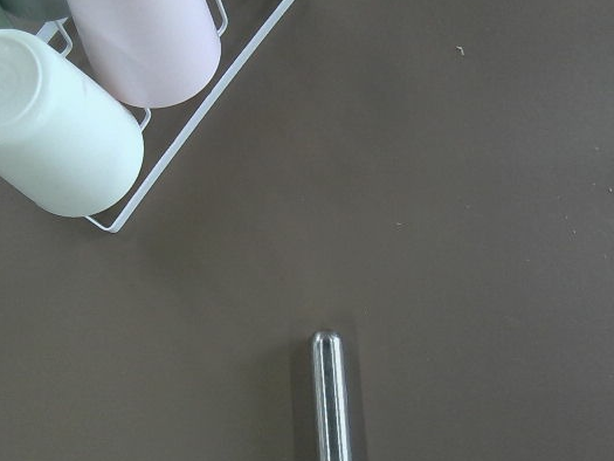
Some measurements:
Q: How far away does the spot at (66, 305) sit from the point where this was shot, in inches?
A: 14.9 inches.
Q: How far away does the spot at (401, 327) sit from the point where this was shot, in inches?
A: 15.1 inches.
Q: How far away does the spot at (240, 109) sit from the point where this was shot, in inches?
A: 15.8 inches.
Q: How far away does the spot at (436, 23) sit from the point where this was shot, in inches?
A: 16.3 inches.
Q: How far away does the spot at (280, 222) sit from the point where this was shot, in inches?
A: 15.4 inches.
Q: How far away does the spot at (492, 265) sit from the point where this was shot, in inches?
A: 15.3 inches.
